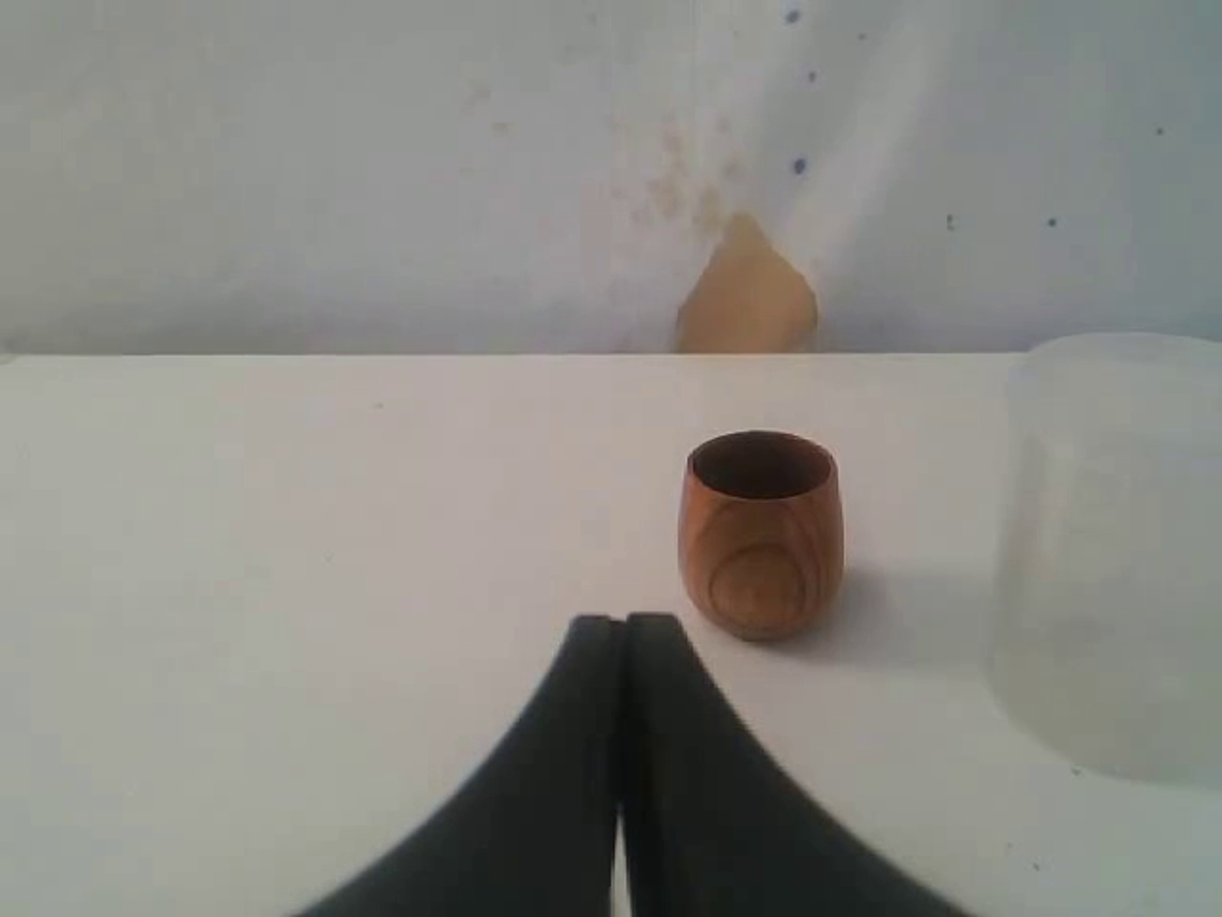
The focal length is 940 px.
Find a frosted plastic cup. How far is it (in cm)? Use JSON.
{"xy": [1104, 654], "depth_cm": 34.2}
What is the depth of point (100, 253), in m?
0.804
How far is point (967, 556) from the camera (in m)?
0.483
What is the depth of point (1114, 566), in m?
0.322
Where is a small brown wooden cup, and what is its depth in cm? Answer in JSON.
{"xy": [760, 524], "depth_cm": 39.5}
